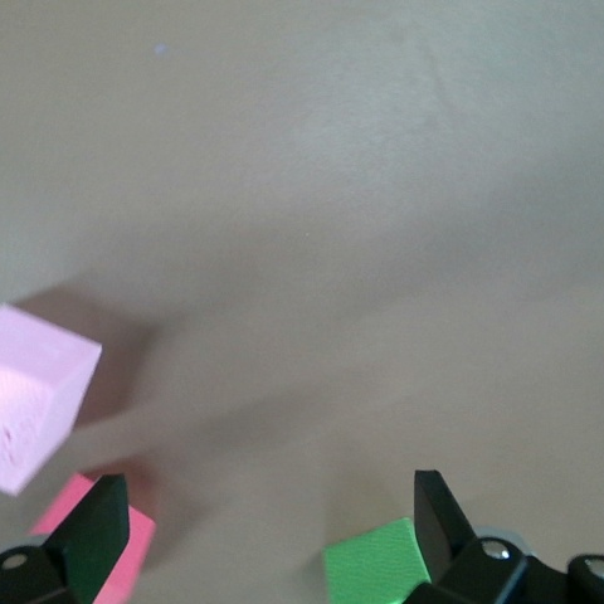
Where does the pink block at 3,378 lie vertically with respect to the gripper's line of approach, according to the wrist camera?
Up by 1.9 centimeters.

how far in front of the tool tip is the pink block at 3,378, along the approach
6.1 centimeters.

The pink block at 3,378 sits on which side of the fingers, left or right?
Left.

